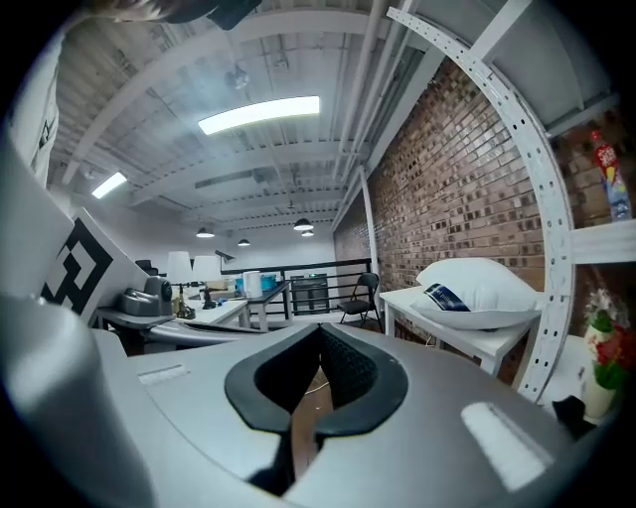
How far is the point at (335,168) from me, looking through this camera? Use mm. 2433 millimeters
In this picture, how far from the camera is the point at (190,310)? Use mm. 673 millimeters
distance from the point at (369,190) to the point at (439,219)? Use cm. 167.2 centimeters
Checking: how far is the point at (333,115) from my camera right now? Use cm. 167.3 centimeters
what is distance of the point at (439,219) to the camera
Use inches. 40.7 inches
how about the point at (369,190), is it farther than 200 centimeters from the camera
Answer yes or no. yes
